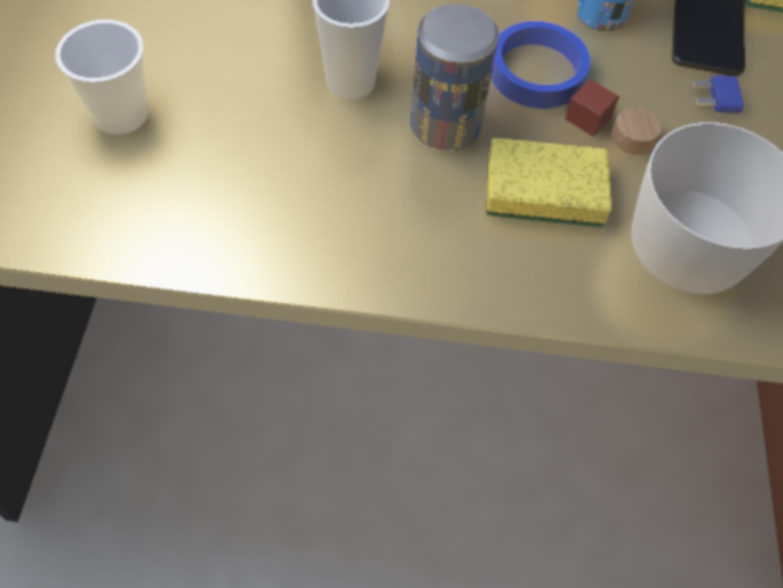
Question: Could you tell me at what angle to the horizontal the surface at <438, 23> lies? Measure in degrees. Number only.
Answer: 0

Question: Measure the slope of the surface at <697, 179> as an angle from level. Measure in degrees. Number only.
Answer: 82

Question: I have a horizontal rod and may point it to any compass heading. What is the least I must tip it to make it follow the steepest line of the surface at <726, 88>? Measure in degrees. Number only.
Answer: 1

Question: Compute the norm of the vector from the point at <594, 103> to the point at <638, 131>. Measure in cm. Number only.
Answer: 4.6

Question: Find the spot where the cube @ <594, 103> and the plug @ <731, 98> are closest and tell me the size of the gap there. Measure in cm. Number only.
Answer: 8.4

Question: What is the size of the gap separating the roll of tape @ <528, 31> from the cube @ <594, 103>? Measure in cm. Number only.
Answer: 0.7

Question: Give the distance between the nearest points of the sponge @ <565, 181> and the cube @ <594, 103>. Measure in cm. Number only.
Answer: 3.3

